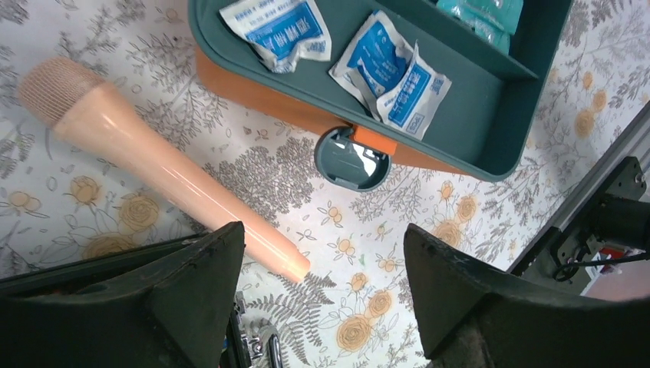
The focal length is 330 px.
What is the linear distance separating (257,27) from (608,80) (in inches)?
19.95

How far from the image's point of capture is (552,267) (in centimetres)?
44.9

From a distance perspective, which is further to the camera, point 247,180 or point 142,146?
point 247,180

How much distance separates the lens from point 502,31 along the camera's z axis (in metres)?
0.222

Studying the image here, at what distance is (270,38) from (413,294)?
0.465 ft

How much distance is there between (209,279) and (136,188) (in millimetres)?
187

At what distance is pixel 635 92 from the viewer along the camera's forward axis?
471 mm

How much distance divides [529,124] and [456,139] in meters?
0.045

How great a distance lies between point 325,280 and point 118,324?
27.7 centimetres

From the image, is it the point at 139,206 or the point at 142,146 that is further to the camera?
the point at 139,206

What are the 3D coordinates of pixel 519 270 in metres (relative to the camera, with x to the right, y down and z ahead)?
(0.258, 0.114, 0.430)

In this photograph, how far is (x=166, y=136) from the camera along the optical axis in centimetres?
25.7

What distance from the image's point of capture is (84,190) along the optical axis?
24.2 centimetres

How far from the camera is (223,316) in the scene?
0.392 feet

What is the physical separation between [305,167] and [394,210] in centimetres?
10.9

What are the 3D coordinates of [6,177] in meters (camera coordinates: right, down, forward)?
(-0.218, -0.004, 0.225)

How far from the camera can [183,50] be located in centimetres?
25.4

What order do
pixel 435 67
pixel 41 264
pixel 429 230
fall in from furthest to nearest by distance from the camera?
1. pixel 429 230
2. pixel 41 264
3. pixel 435 67

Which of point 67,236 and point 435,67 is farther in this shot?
point 67,236

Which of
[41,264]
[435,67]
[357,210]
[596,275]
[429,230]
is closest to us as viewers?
[435,67]

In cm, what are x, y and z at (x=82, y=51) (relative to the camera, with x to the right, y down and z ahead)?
(-17.0, -9.3, 23.1)

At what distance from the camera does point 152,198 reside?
26.0cm

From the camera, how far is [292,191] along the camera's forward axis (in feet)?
0.988
